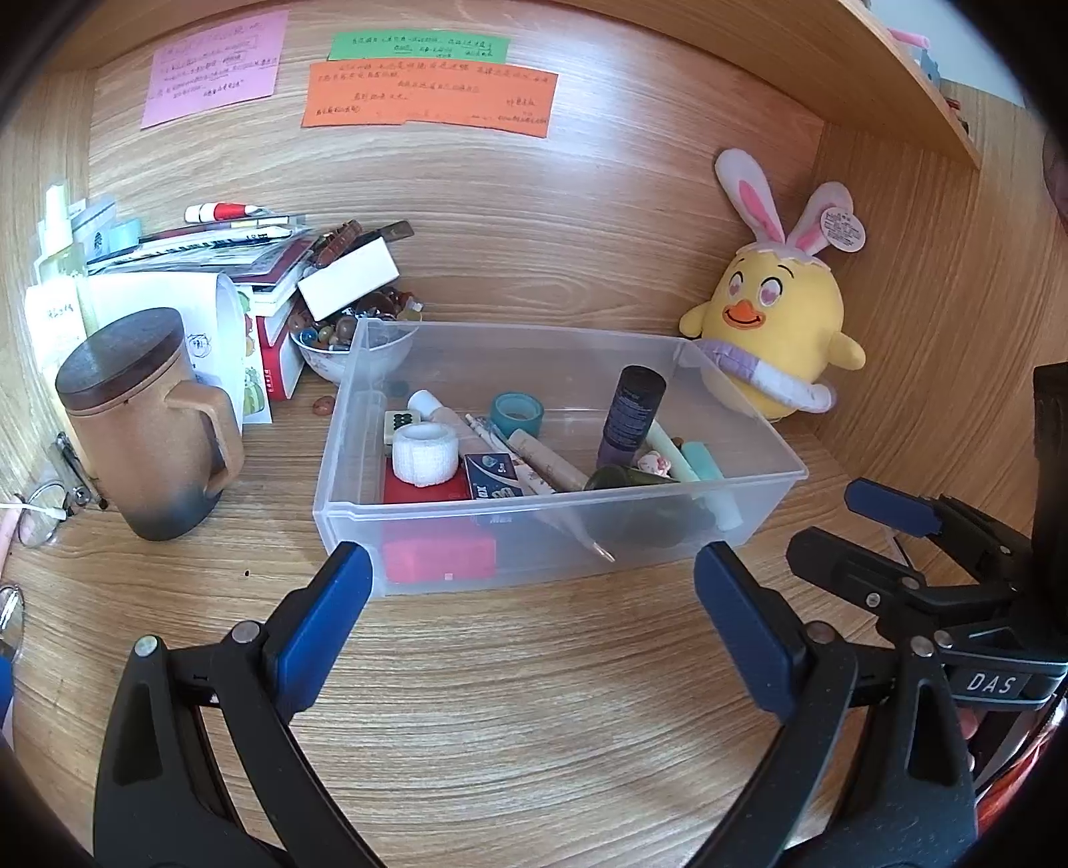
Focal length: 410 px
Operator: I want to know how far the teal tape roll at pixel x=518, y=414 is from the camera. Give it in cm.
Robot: The distance from the camera to the teal tape roll at pixel x=518, y=414 is 31 cm.
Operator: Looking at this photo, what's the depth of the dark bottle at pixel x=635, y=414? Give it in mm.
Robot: From where the picture was taken, the dark bottle at pixel x=635, y=414 is about 216 mm away.
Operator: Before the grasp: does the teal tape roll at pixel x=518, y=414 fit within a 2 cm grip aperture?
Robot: No.
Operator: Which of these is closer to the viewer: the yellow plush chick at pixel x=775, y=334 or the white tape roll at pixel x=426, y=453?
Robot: Measured from the camera, the closer of the yellow plush chick at pixel x=775, y=334 and the white tape roll at pixel x=426, y=453 is the white tape roll.
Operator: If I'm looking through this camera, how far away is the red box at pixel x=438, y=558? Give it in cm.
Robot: The red box at pixel x=438, y=558 is at a depth of 17 cm.
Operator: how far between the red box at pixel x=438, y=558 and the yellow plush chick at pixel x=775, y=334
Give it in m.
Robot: The real-world distance between the red box at pixel x=438, y=558 and the yellow plush chick at pixel x=775, y=334 is approximately 0.32 m.
